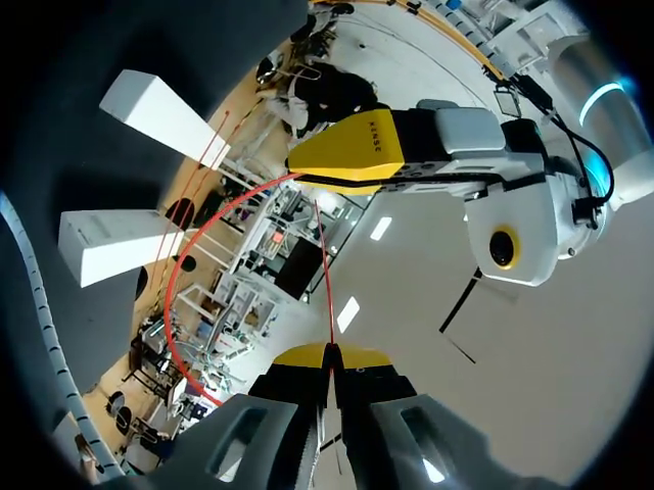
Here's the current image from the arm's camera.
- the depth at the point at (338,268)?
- 608 centimetres.
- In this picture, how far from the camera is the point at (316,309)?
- 513 centimetres.
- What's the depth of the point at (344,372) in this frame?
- 7 centimetres.
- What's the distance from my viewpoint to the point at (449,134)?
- 7 centimetres.
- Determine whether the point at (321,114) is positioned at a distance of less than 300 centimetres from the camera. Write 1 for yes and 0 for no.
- 1
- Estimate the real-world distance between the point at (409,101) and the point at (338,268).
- 464 centimetres.
